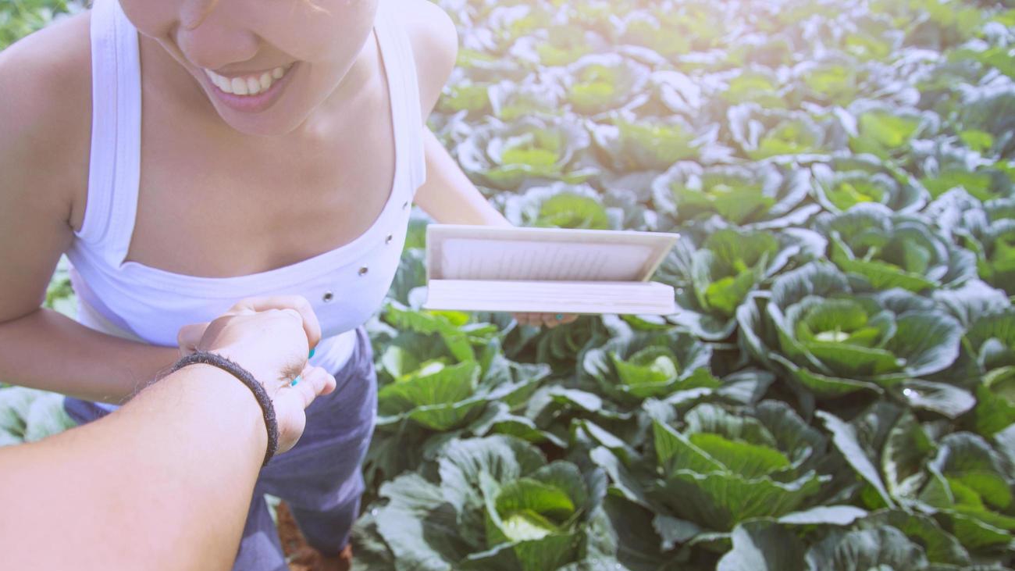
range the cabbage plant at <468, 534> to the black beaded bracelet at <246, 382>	67.5 centimetres
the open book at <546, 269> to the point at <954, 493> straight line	69.0 centimetres
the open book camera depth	72.0 centimetres
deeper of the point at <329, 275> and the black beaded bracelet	The point at <329, 275>
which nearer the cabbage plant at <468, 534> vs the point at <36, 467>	The point at <36, 467>
